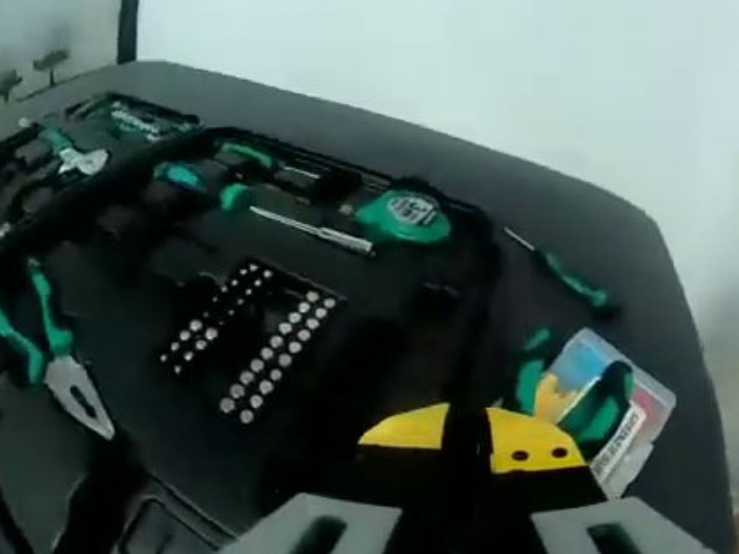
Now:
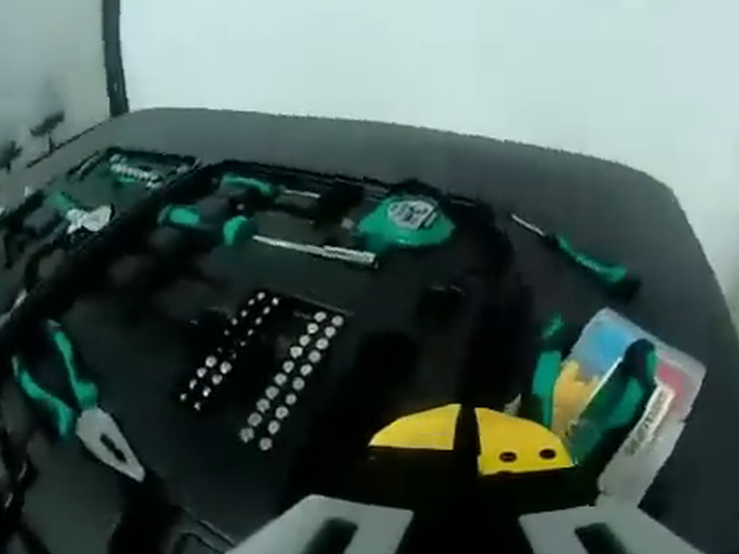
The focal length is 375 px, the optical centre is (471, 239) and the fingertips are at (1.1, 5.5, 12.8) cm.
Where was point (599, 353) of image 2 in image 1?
[577, 369]
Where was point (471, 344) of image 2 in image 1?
[459, 345]
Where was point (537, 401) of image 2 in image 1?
[518, 406]
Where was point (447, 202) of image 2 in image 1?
[446, 204]
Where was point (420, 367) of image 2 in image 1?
[408, 361]
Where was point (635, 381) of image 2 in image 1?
[612, 400]
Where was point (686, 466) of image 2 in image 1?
[652, 488]
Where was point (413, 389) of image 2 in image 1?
[400, 381]
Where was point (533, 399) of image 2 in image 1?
[515, 404]
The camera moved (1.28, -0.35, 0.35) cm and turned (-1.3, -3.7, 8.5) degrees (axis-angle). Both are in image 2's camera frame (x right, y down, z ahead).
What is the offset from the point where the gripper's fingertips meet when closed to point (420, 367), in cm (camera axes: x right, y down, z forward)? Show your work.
Same point in image 1: (408, 361)
Lens distortion: small
With the camera's turn undone = (408, 361) rotated by (1.3, 3.7, -8.5) degrees = (451, 357)
Disparity in x = 451 - 420 = 31 px
Pixels from centre = 451 - 471 = -20 px
Depth = (focal length * move right - pixels from centre * move ahead) / disparity = (375 * 1.28 - (-20) * 0.35) / 31 = (480 - (-7)) / 31 = 487 / 31 = 15.7 cm
Right of the camera: about -2.3 cm
Down from the camera: about 5.7 cm
Offset = (right, down, depth) - fingertips = (-2.3, 5.7, 15.7) - (1.1, 5.5, 12.8) = (-3.4, 0.2, 2.9) cm
Is that point where the fingertips would close? no
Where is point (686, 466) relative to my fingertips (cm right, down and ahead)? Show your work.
Same point in image 1: (652, 488)
Lens distortion: large, but it has little effect on this depth
With the camera's turn undone = (652, 488) rotated by (1.3, 3.7, -8.5) degrees = (716, 453)
Disparity in x = 716 - 686 = 30 px
Pixels from centre = 716 - 471 = 245 px
Depth = (focal length * move right - pixels from centre * move ahead) / disparity = (375 * 1.28 - 245 * 0.35) / 30 = (480 - 85.75) / 30 = 394.25 / 30 = 13.1 cm
Right of the camera: about 10.2 cm
Down from the camera: about 10.8 cm
Offset = (right, down, depth) - fingertips = (10.2, 10.8, 13.1) - (1.1, 5.5, 12.8) = (9.1, 5.3, 0.3) cm
Is that point where the fingertips would close? no
